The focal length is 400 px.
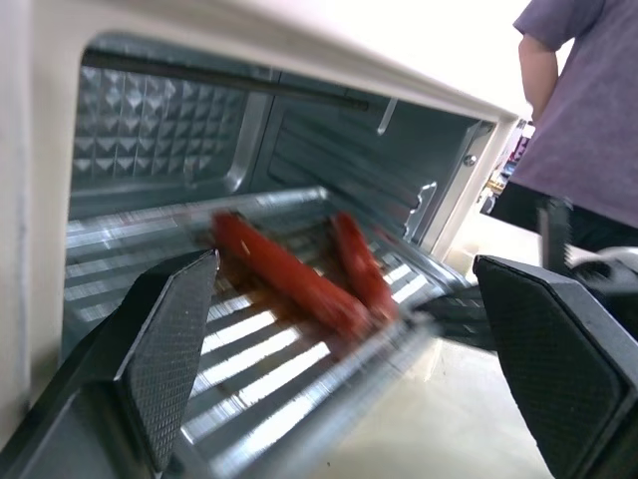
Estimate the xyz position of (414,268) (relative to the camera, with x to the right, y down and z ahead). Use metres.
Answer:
(0.070, 0.021, 0.291)

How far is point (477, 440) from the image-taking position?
27.0cm

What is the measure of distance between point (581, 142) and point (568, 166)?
0.052 m

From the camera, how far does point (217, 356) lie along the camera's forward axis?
175mm

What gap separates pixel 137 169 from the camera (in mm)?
302

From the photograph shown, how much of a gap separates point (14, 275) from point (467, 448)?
0.280 m

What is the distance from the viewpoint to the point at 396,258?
0.978 ft

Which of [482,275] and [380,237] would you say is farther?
[380,237]

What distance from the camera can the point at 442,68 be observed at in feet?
0.535

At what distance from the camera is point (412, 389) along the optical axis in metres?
0.302

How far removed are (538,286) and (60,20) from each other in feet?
0.337

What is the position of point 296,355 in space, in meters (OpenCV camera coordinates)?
(-0.011, 0.055, 0.189)

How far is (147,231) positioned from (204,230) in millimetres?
36

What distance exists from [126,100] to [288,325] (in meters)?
0.194

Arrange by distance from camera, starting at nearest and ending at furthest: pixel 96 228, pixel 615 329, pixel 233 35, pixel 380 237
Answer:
pixel 615 329
pixel 233 35
pixel 96 228
pixel 380 237

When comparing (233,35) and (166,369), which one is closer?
(166,369)

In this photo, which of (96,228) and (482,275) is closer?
(482,275)

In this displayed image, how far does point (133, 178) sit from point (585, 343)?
1.015 feet

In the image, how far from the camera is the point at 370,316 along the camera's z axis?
22.0cm

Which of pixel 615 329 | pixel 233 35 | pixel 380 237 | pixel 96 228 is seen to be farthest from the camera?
pixel 380 237

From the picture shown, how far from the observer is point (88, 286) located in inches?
7.51

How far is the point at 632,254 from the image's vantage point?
20.6 centimetres

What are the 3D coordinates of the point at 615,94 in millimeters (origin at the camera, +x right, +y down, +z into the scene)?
(577, -286, 755)
